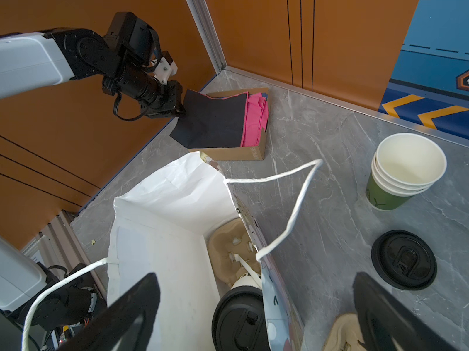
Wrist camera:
Query: fingertips to the lidded cup at (239, 316), forward component along the approach axis only? (in centimeters)
Result: approx. 7.6 centimeters
Query: Is the lidded cup at (239, 316) to the gripper's left or to its right?
Result: left
Query: side-to-side offset of the cardboard box at (233, 153) from fingertips
(in centimeters)
Result: left: 6.4 centimeters
Query: Where's the bag at (176, 194) relative to the claw, left or right?
Result: left
Query: What forward advance puts the fingertips level with the cardboard box at (233, 153)? (in centimeters)
Result: approx. 42.1 centimeters
